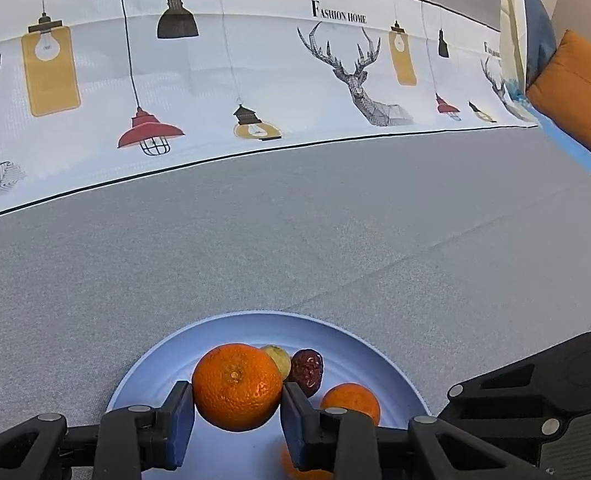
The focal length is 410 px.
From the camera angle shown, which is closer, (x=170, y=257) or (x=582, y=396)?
(x=582, y=396)

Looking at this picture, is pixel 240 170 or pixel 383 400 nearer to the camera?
pixel 383 400

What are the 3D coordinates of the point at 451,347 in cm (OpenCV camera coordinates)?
(13.3, 8.5, 31.9)

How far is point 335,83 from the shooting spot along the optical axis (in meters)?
0.64

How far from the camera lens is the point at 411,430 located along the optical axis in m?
0.10

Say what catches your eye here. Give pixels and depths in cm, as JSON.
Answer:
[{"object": "blue plate", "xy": [384, 364], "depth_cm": 26.4}]

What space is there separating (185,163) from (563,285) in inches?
18.83

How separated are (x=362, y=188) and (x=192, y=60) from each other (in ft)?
0.89

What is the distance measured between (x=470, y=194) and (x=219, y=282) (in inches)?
15.57

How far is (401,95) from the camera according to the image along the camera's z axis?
2.395 ft

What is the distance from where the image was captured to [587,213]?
0.66 meters

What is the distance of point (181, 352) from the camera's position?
0.791 feet

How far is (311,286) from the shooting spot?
0.34 m

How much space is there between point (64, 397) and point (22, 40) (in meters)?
0.41

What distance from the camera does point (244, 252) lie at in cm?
35.0

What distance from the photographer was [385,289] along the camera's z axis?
354 mm

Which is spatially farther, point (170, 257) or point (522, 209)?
point (522, 209)

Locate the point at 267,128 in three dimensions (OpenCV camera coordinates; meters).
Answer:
(-0.034, -0.148, 0.531)
